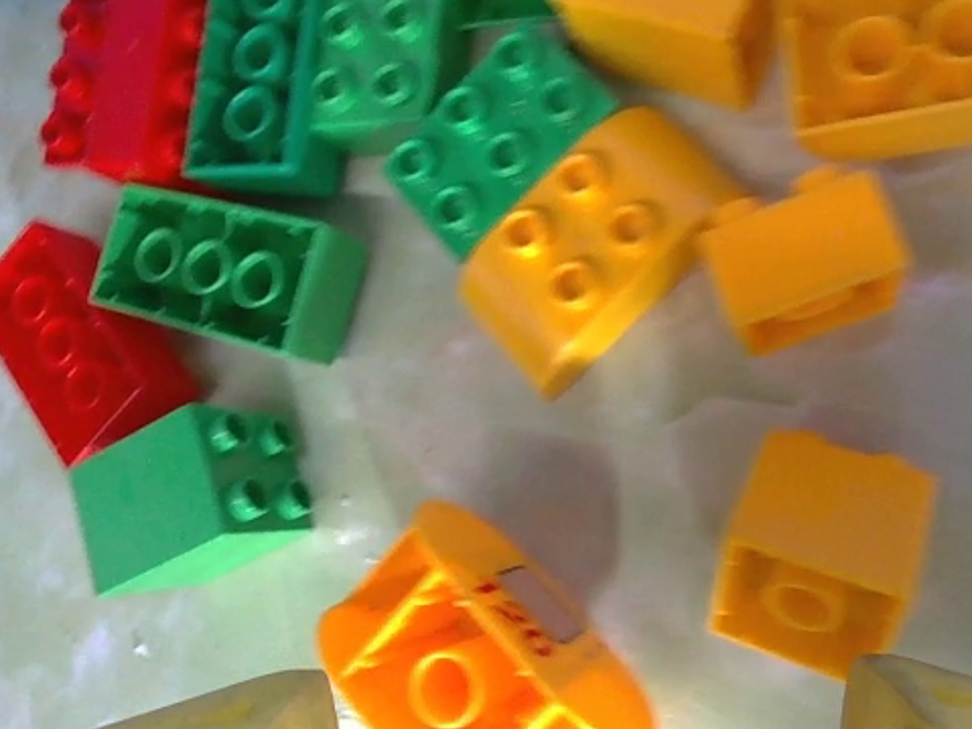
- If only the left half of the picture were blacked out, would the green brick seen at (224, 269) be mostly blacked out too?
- Yes.
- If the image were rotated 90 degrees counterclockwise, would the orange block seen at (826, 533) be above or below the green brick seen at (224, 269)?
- Above.
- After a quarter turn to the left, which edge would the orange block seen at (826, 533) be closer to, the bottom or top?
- Top.
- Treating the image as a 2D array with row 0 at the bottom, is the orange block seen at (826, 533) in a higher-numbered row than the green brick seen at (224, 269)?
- No.
